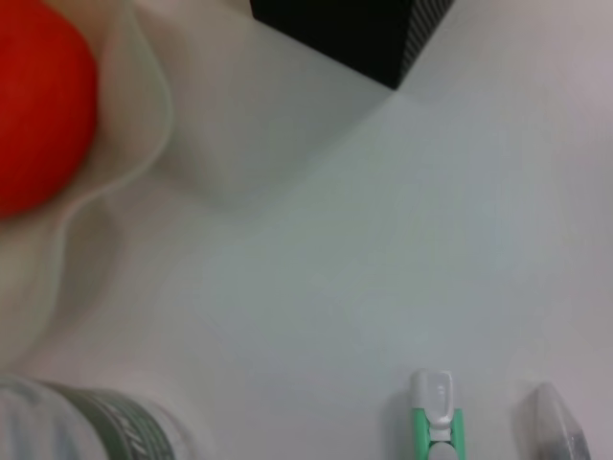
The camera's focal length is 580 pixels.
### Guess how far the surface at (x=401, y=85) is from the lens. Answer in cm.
23.7

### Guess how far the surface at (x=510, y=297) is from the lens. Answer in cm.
20.8

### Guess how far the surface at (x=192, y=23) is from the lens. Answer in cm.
25.2

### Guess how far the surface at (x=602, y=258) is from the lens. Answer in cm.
21.1

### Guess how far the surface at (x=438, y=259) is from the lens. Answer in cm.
21.4

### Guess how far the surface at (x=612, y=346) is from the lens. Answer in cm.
20.1

